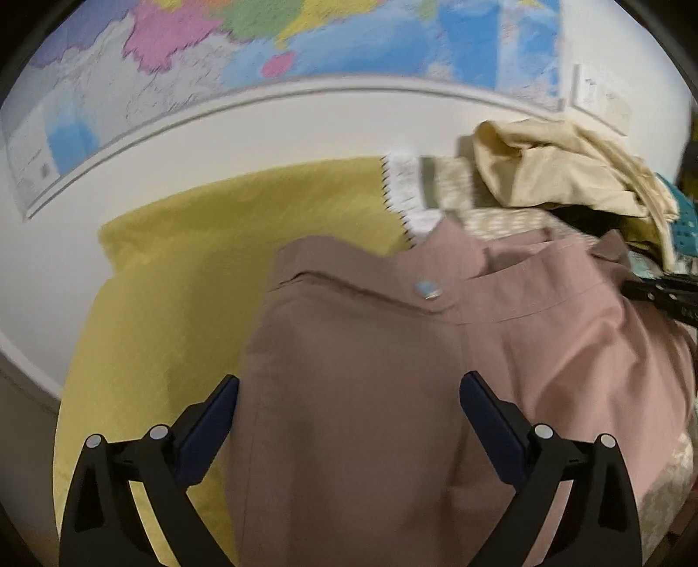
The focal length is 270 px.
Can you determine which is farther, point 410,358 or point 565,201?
point 565,201

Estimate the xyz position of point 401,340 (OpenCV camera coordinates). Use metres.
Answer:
(0.030, 0.024, 0.155)

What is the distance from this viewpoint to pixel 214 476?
0.430ft

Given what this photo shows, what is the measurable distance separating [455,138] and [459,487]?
355 millimetres

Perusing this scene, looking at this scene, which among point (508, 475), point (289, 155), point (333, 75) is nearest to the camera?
point (508, 475)

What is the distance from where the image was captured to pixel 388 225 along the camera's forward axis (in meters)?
0.280

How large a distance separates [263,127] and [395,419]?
30.6 centimetres

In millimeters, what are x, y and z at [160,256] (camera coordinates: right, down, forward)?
(-256, -59, 294)

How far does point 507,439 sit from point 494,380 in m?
0.085

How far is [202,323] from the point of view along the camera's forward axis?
0.220 meters

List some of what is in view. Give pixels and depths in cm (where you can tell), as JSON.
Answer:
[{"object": "pink trousers", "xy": [362, 349]}, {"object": "cream garment", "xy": [563, 175], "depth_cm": 22.8}, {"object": "map", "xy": [261, 43]}, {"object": "pale button", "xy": [428, 289]}, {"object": "yellow cloth", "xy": [175, 283], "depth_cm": 25.6}]

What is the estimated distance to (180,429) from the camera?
2.72 inches

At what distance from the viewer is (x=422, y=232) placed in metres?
0.264

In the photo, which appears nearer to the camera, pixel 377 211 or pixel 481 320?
pixel 481 320

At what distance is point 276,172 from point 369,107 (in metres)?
0.133

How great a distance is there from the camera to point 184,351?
7.90 inches

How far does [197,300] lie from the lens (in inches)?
9.37

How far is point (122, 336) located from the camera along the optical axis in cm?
21.1
